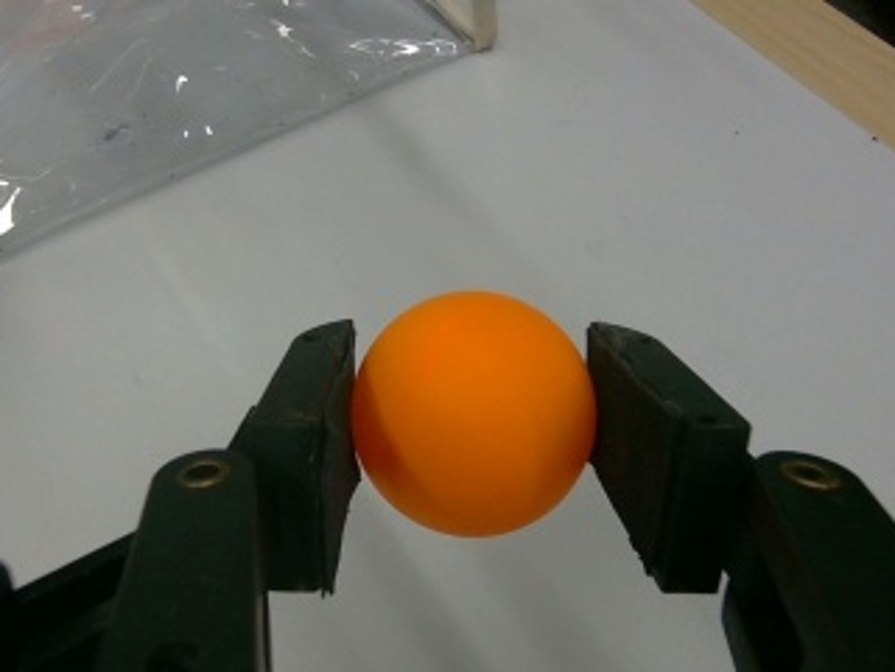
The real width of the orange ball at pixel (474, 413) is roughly 3.4 cm.
